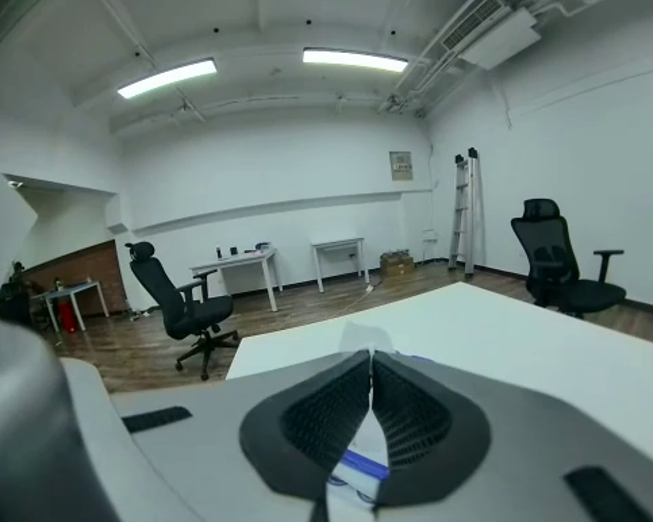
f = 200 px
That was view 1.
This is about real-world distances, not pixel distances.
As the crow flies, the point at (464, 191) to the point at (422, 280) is 151cm.
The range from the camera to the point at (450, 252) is 277cm.
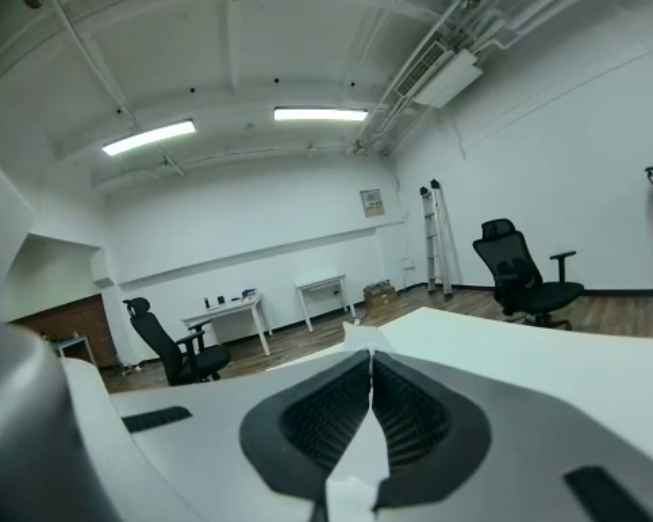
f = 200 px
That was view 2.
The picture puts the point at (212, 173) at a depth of 326cm.
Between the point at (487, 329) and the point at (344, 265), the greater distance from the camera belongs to the point at (344, 265).
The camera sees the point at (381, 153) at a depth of 386cm.
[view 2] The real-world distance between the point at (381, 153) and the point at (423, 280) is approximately 279cm.
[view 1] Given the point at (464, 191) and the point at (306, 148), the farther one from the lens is the point at (306, 148).
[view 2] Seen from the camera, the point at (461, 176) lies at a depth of 235cm.
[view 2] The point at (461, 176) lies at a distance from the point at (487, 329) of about 283cm.
